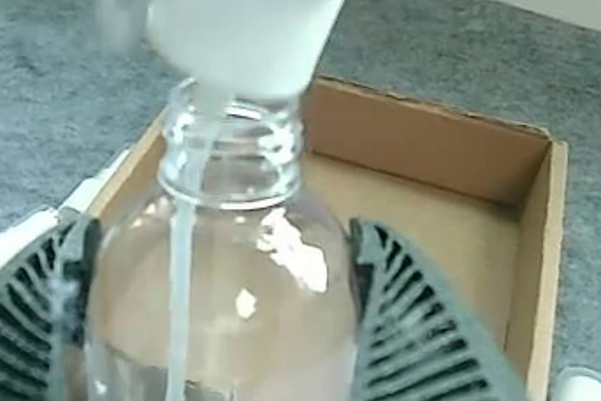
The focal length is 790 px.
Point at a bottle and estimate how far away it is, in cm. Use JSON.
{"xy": [222, 335], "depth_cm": 10.5}
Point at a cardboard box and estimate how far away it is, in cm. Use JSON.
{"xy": [464, 182], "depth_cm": 33.6}
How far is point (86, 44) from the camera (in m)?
0.422
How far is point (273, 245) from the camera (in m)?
0.110
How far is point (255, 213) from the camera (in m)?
0.112
